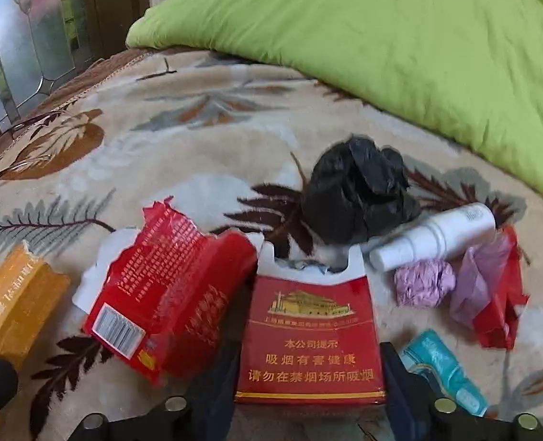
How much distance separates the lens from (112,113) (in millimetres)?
285

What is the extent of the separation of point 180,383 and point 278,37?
1.214 feet

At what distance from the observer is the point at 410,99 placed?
10.63 inches

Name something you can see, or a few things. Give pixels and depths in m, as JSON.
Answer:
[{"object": "crumpled black bag", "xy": [357, 195], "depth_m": 0.130}, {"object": "red wrapper", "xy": [500, 305], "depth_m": 0.100}, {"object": "torn red carton", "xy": [165, 294], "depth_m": 0.133}, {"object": "red cigarette pack", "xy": [311, 342], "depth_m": 0.098}, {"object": "teal tissue pack", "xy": [446, 371], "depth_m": 0.104}, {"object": "white bottle", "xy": [438, 235], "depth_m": 0.149}]

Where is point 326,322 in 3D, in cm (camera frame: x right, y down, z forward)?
(2.1, 3.8, 10.5)

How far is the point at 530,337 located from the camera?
122 mm

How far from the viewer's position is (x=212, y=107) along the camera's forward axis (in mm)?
281

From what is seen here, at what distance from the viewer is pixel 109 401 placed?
108 millimetres

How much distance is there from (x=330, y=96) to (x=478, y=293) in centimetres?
26.2

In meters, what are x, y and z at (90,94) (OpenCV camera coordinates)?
(-0.262, -0.191, 0.337)

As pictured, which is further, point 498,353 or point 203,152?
point 203,152

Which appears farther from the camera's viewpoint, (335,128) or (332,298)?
(335,128)

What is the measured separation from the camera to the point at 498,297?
0.10m

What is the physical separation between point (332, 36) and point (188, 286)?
12.52 inches

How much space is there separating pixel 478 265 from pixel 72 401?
22.1cm

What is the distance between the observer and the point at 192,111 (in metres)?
0.28

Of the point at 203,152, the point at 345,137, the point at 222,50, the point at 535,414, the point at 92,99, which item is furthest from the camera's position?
the point at 222,50

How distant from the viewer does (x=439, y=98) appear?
9.95 inches
